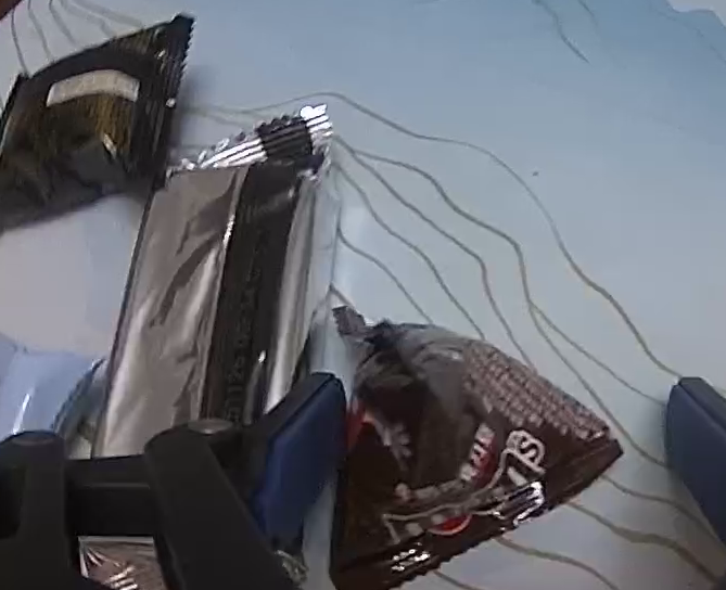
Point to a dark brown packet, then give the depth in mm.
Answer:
column 462, row 443, 138 millimetres
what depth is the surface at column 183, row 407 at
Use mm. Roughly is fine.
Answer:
170 millimetres
